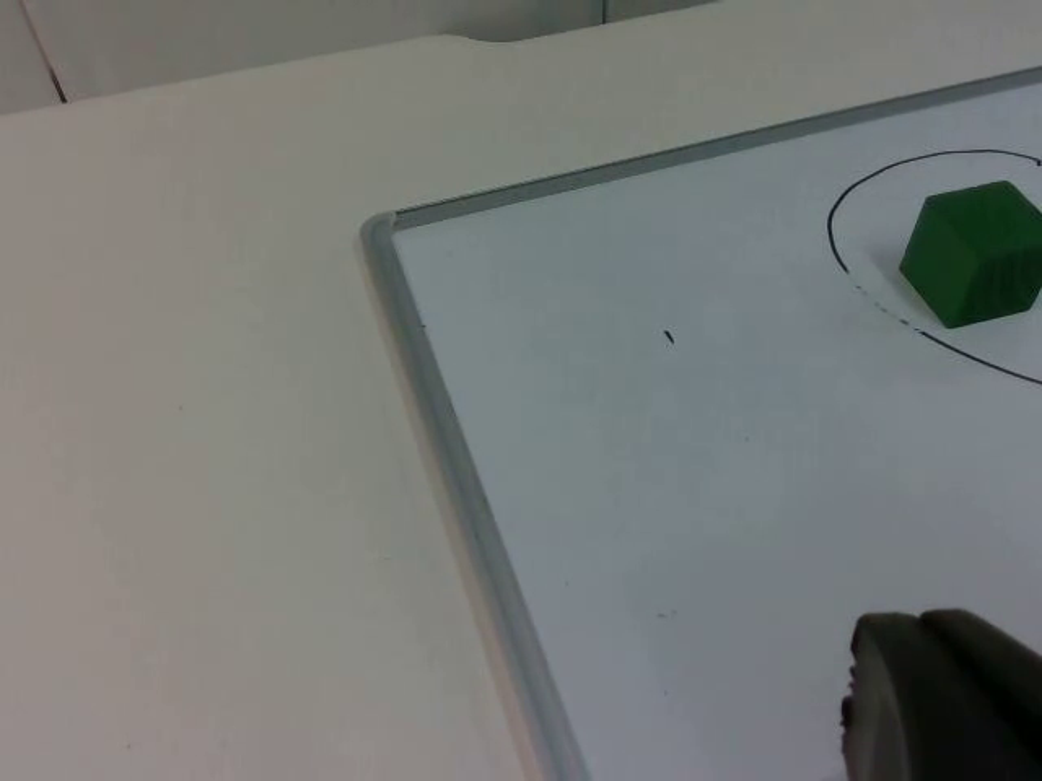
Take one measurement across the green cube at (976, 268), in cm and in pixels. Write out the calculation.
Actual span: about 6.9 cm
Opposite edges: (959, 189), (988, 320)
Span in the image = sqrt((988 - 959)^2 + (320 - 189)^2) = 134 px
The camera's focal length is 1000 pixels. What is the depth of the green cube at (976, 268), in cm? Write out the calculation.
Distance from the camera = focal length * actual span / span in the image = 1000 * 6.9 / 134 = 51.5 cm
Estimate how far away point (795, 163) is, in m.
0.616
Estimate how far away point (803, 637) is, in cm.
40.8
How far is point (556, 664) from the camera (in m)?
0.402
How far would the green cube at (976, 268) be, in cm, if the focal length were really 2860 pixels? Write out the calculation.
Distance from the camera = focal length * actual span / span in the image = 2860 * 6.9 / 134 = 147.3 cm
